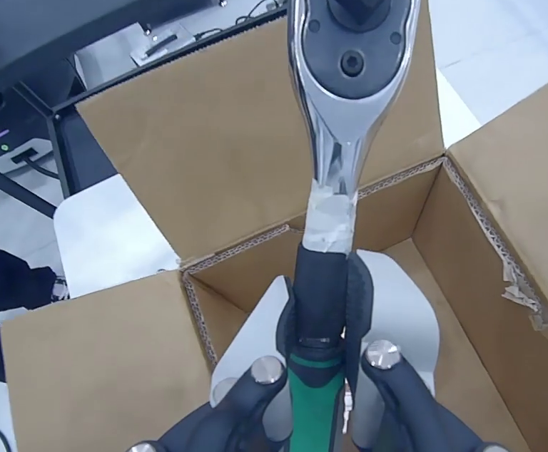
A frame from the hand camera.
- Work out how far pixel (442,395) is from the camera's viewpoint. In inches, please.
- about 12 inches
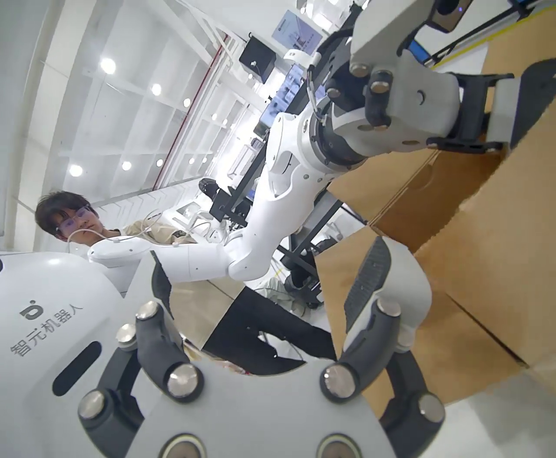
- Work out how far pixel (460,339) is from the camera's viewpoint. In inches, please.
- about 6 inches
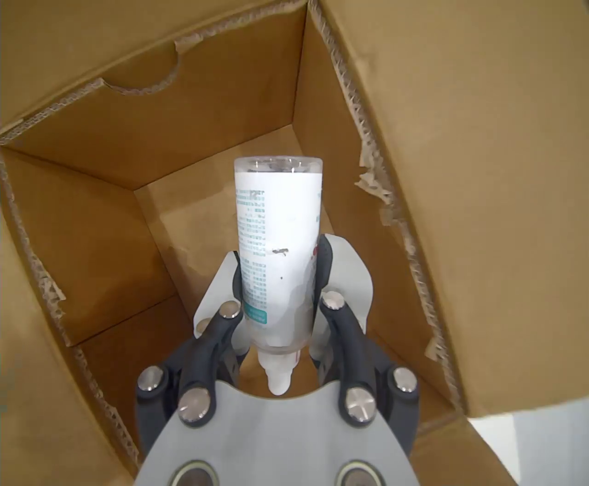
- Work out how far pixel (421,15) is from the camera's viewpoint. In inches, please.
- about 4 inches
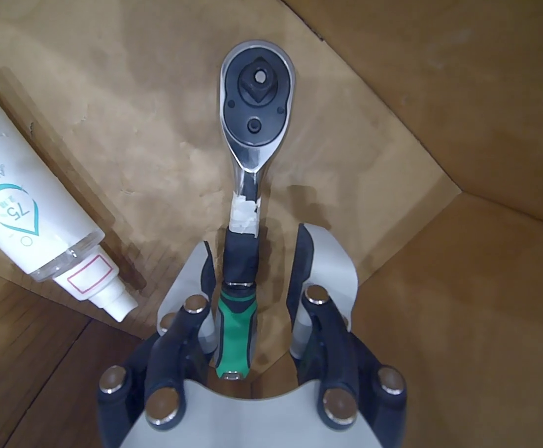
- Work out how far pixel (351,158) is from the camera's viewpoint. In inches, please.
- about 5 inches
